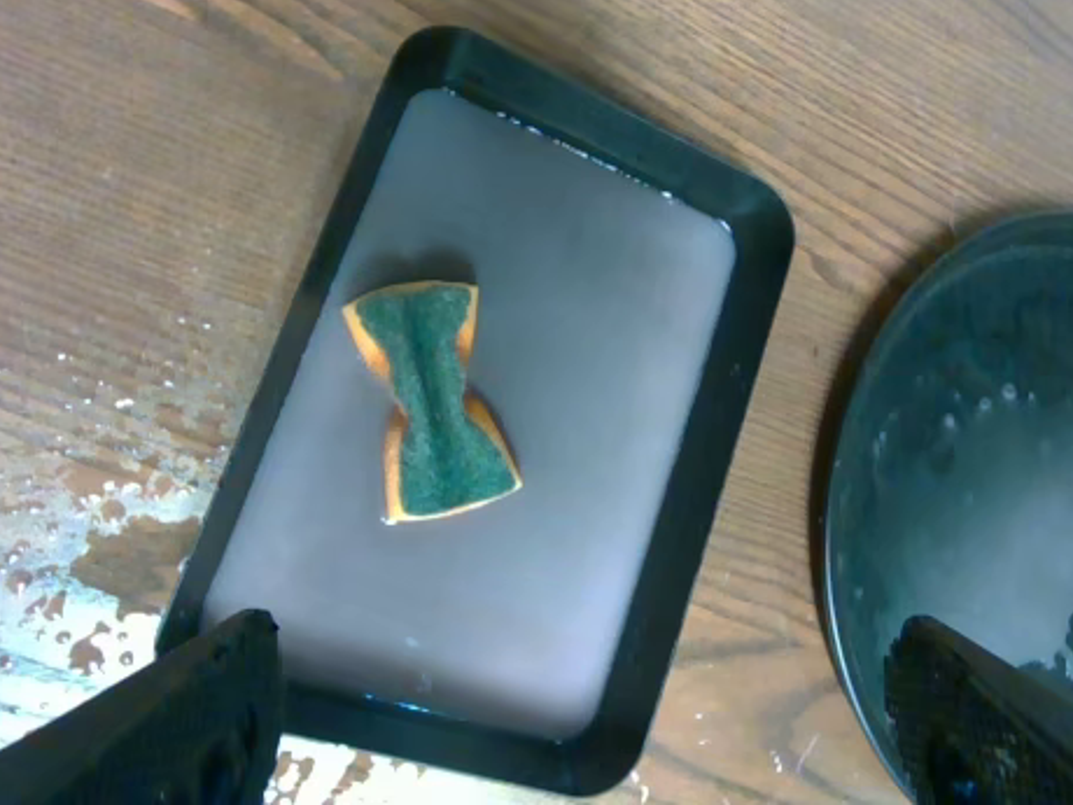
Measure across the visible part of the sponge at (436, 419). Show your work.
Actual size ≈ 9.0 cm
Endpoints: (410, 284), (454, 511)
Size in the image = √((454 − 410)² + (511 − 284)²) = 231 px
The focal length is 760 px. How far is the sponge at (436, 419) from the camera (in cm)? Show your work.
Depth = focal length × actual size / size in the image = 760 × 9.0 / 231 = 29.6 cm
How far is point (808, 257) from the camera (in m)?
0.39
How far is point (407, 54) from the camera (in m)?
0.30
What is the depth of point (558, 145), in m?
0.35
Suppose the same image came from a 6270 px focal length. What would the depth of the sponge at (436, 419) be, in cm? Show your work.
Depth = focal length × actual size / size in the image = 6270 × 9.0 / 231 = 244.3 cm
